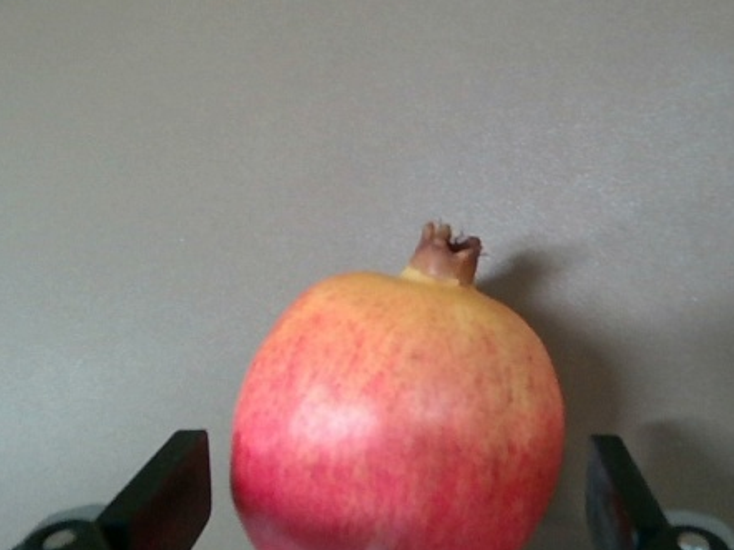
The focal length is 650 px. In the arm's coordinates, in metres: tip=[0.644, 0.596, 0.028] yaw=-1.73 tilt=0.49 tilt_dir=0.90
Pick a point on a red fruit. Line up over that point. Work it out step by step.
Red fruit: pixel (399, 437)
Spot straight below the gripper: (403, 449)
Gap right in the image ≈ 0.021 m
Gap up in the image ≈ 0.014 m
Image right, in the arm's axes = (cos(yaw), sin(yaw)) = (cos(-1.73), sin(-1.73)) = (-0.159, -0.987)
Image up, in the arm's axes = (-sin(yaw), cos(yaw)) = (0.987, -0.159)
Move = gap right * image right + gap up * image up = 0.021 * (-0.159, -0.987) + 0.014 * (0.987, -0.159) = (0.010, -0.023) m
New position = tip + move = (0.644, 0.596) + (0.010, -0.023) = (0.654, 0.573) m
Distance to move = sqrt(0.010^2 + (-0.023)^2) = 0.025 m
Lined up before moving (within 0.02 m)? 0.025 >= 0.02, so no
